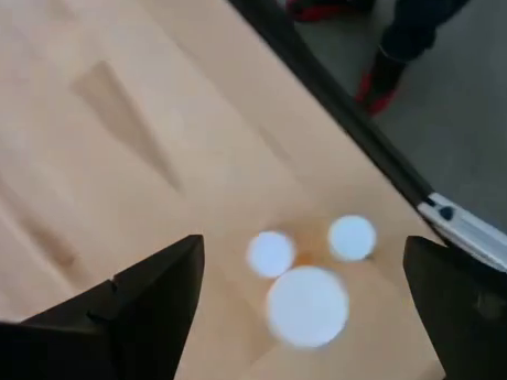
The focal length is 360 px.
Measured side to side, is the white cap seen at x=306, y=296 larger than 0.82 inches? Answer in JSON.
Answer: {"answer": true}
